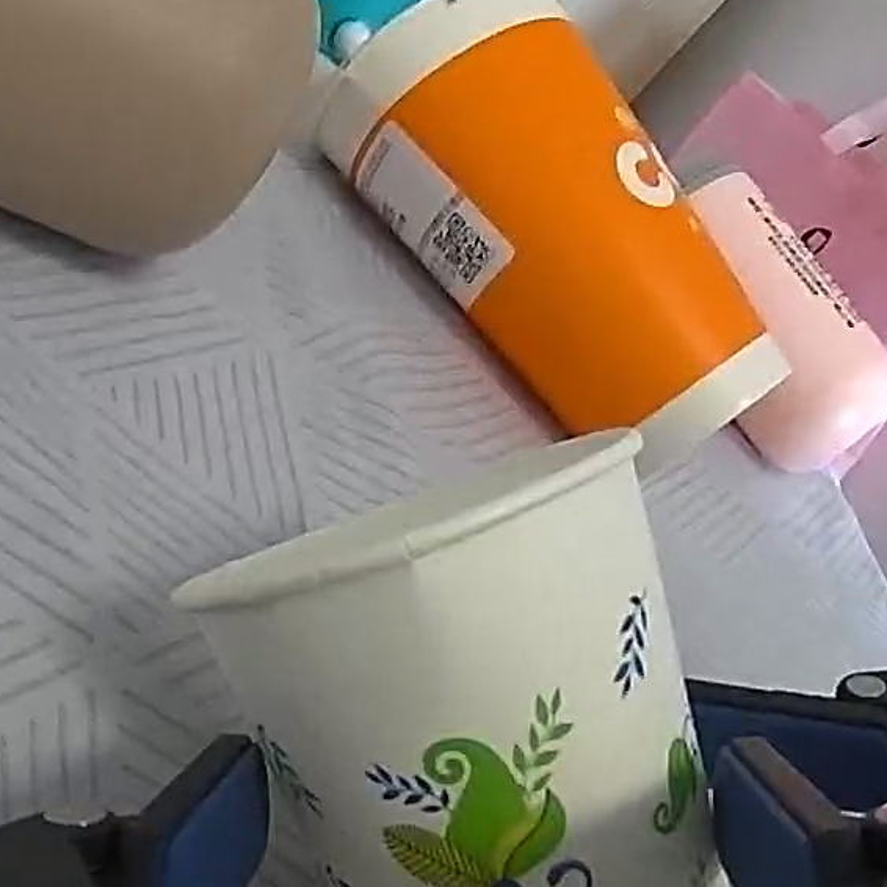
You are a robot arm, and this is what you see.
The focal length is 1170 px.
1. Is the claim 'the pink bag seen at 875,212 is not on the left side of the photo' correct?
yes
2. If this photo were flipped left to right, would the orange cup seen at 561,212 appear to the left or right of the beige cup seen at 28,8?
left
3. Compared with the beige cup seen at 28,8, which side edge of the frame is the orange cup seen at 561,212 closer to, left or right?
right
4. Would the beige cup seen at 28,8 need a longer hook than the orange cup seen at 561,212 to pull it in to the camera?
no
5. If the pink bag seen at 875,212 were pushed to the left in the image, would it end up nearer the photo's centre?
yes
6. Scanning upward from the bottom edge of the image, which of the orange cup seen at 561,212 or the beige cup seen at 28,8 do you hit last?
the beige cup
